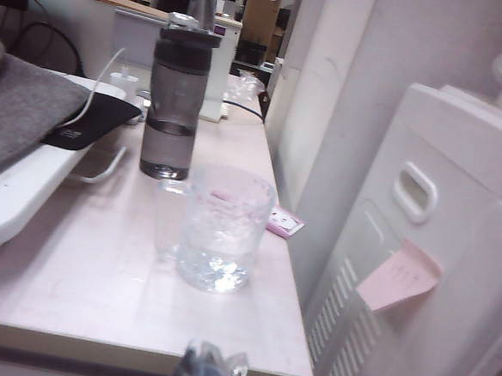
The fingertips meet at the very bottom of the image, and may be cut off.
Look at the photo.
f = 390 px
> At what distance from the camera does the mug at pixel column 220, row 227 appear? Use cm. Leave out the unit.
33.3
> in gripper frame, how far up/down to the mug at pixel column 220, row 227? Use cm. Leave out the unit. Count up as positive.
-9.7
